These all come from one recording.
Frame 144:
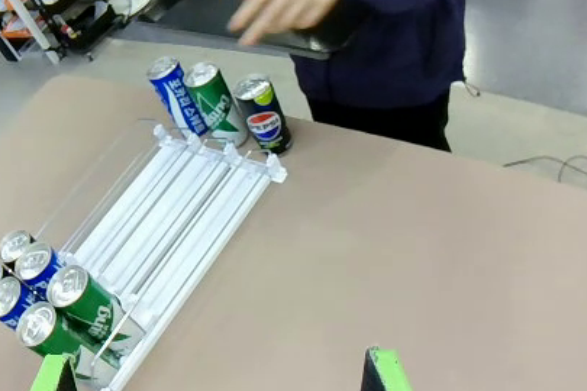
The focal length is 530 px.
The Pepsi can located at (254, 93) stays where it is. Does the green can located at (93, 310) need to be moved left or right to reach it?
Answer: Right.
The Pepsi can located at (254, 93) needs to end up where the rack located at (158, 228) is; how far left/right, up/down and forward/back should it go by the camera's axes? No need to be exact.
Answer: 130 millimeters left, 174 millimeters down, 67 millimeters forward.
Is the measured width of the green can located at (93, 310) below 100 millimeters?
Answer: Yes.
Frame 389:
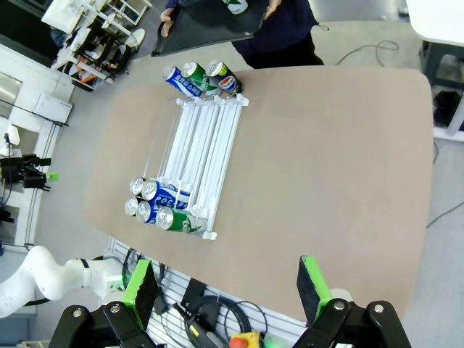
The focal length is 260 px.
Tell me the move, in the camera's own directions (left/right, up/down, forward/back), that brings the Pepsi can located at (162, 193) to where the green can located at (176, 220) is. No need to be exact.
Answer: 46 millimeters right, 55 millimeters down, 51 millimeters back.
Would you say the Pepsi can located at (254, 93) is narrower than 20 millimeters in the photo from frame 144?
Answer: No.
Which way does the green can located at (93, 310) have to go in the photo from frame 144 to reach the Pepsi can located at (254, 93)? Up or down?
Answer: Up.
